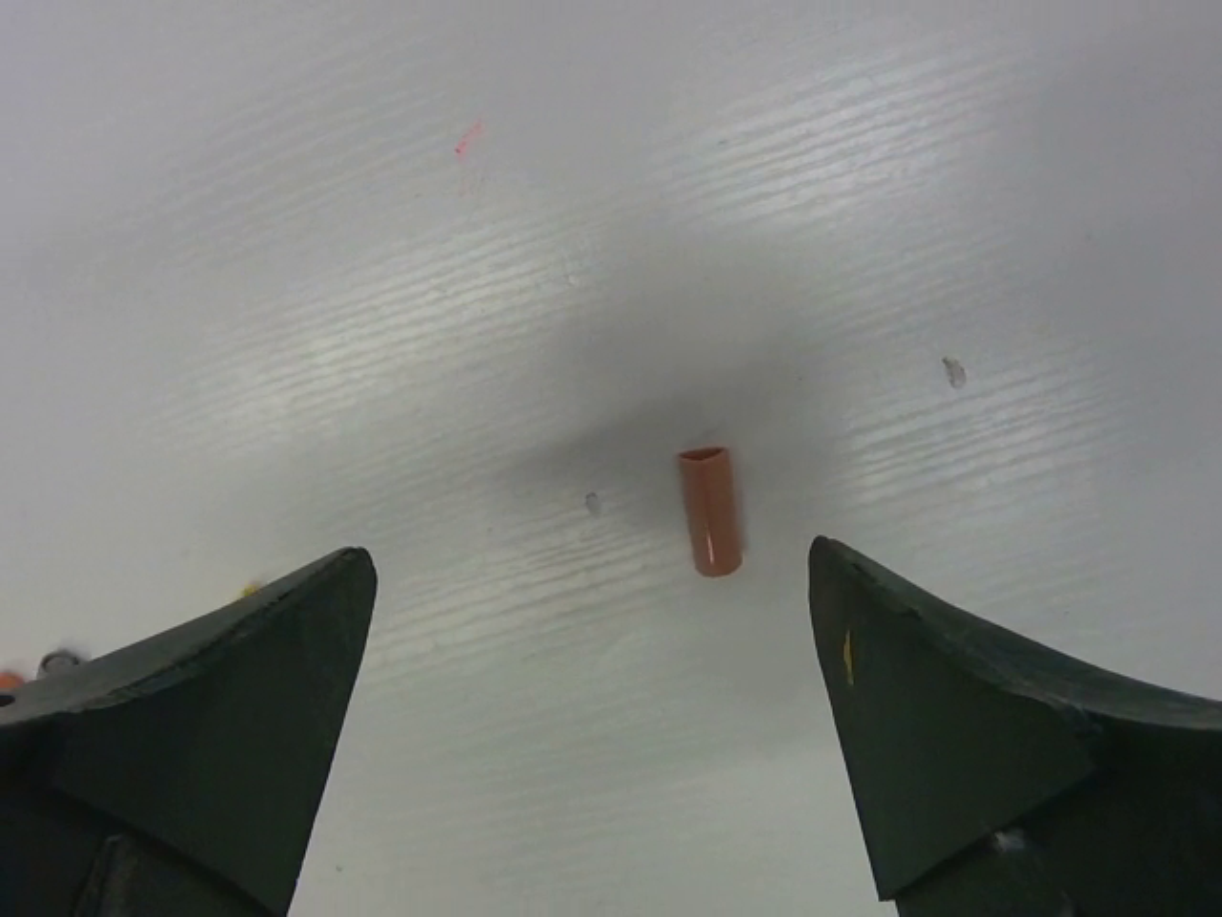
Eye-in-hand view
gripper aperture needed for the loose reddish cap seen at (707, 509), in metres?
Around 0.013 metres
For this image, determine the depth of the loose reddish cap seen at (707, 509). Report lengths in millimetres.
Around 182 millimetres
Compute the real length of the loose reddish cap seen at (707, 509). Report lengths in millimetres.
Around 32 millimetres
